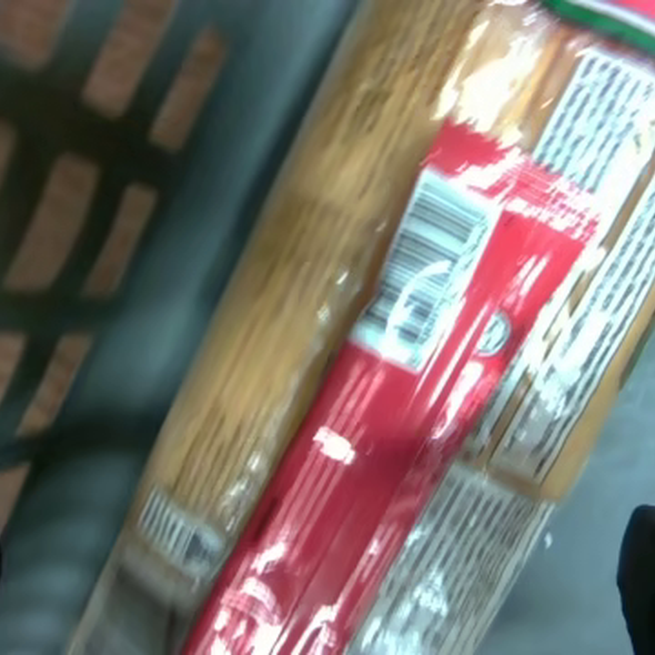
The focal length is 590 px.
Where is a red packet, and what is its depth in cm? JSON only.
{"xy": [499, 224], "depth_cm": 10.2}
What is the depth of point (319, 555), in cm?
11.0
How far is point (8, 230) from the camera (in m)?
0.102
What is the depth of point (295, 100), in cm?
13.0
